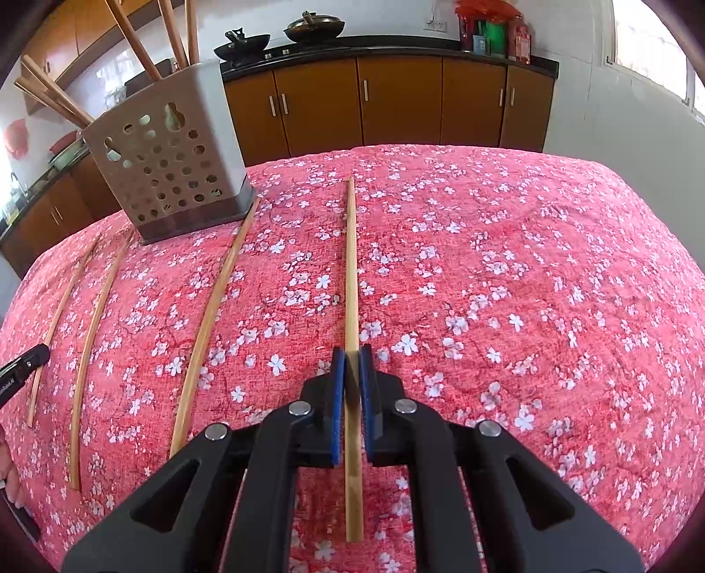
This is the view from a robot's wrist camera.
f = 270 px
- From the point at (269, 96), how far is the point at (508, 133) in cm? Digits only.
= 130.4
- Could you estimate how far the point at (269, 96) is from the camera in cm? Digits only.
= 99.2
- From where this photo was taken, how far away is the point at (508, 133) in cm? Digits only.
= 120.1
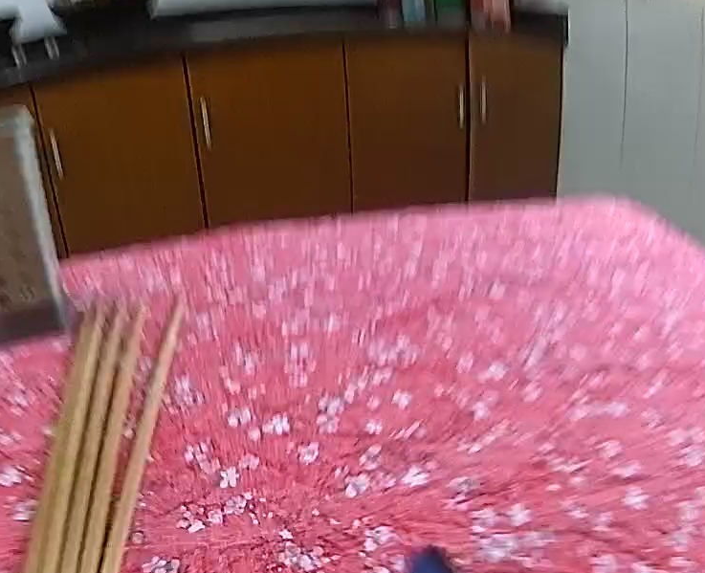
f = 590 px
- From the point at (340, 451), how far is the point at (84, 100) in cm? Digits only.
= 132.4
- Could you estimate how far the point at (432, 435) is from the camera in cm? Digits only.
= 27.3
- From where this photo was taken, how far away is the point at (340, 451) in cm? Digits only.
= 26.1
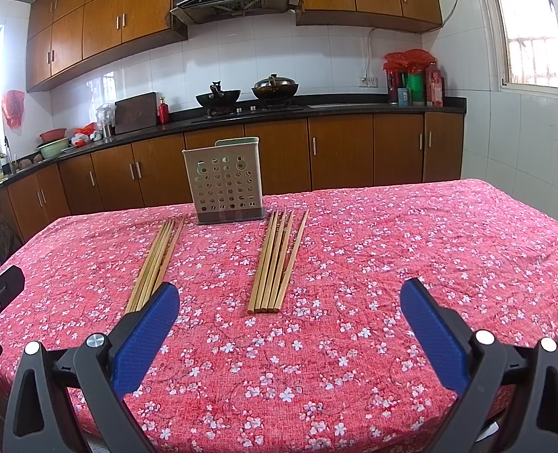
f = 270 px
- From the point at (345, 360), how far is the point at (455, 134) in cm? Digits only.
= 193.2
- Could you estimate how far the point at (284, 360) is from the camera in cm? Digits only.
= 21.9
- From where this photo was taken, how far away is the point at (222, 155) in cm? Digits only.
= 43.1
